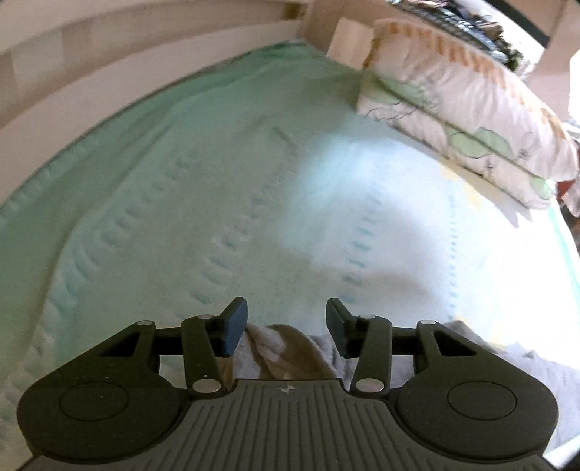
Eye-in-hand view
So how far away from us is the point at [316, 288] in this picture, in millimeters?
278 mm.
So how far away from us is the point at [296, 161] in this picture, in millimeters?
401 mm.
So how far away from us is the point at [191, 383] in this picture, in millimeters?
60 mm.
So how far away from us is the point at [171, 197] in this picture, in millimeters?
307 mm.
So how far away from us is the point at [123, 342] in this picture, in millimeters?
76 mm.
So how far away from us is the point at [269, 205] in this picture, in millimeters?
336 mm.
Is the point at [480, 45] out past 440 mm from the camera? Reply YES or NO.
YES.
